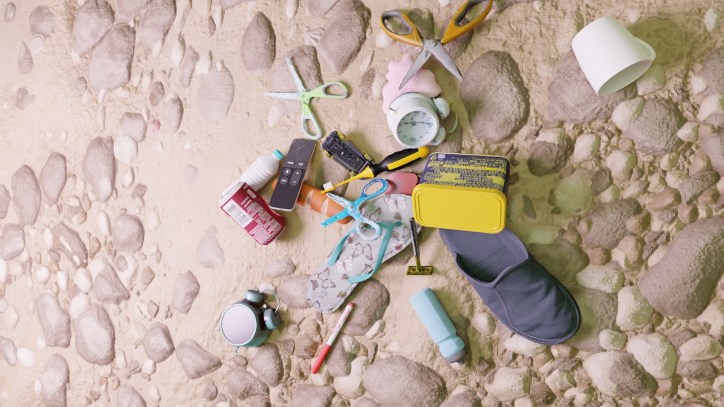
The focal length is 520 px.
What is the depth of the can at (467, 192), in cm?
79.5
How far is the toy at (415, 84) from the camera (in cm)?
87.3
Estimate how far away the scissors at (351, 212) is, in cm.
85.6
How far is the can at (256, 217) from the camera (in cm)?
92.0
